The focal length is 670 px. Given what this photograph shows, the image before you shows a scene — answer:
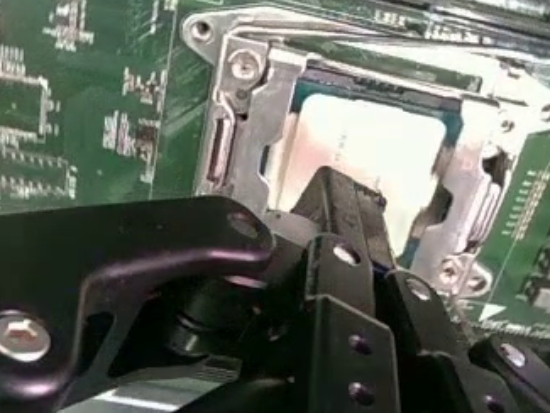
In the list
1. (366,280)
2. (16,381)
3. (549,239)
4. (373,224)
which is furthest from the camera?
(549,239)

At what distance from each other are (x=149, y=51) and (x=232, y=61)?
0.02 m

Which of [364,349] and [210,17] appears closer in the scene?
[364,349]

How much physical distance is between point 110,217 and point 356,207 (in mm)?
71

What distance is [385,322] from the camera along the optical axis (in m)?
0.12

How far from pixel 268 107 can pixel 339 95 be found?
0.060 feet

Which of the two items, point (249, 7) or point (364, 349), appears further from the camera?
point (249, 7)

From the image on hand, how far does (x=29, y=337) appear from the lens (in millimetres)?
71

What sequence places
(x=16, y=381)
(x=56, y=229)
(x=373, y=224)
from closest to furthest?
(x=16, y=381)
(x=56, y=229)
(x=373, y=224)

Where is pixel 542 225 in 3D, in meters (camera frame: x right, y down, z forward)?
(0.079, 0.006, 0.196)

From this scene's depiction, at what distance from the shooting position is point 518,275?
0.668 ft

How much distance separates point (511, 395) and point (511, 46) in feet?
0.34

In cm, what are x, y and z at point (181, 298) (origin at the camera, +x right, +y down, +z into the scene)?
(-1.5, 1.5, 10.7)

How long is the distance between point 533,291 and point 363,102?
82 millimetres

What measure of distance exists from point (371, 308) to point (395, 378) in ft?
0.08

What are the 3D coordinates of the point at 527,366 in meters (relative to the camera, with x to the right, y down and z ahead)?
(0.045, 0.029, 0.117)

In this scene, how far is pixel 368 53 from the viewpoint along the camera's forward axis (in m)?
0.17

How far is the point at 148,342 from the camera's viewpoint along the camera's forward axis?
4.17 inches

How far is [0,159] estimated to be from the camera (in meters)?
0.19

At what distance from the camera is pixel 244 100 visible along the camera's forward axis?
6.97 inches

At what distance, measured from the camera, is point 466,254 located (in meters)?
0.19

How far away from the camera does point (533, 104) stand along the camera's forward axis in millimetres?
178
